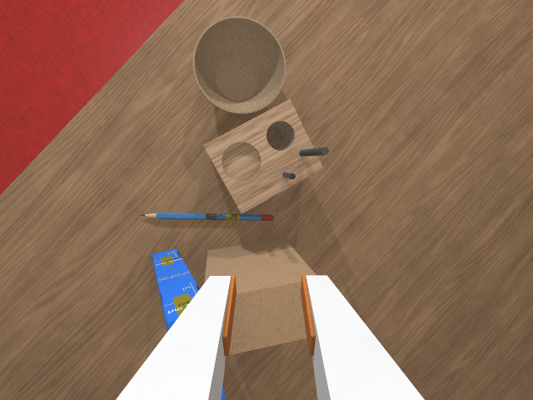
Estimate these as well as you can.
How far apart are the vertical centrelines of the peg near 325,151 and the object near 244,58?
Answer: About 101 mm
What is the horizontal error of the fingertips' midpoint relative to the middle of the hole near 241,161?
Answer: About 36 mm
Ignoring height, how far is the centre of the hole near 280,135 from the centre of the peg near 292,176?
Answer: About 37 mm
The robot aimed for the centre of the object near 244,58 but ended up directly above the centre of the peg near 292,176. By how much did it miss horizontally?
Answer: About 111 mm
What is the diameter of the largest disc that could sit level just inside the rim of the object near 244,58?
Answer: About 87 mm
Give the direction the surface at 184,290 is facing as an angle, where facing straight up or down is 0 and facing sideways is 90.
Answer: About 90 deg
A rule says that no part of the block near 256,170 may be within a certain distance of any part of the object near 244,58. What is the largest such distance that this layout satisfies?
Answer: About 6 mm
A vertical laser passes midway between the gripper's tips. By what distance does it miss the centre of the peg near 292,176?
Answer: About 54 mm
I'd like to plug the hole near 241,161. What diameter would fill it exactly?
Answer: About 36 mm
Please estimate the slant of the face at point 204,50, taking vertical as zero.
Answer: About 20 deg
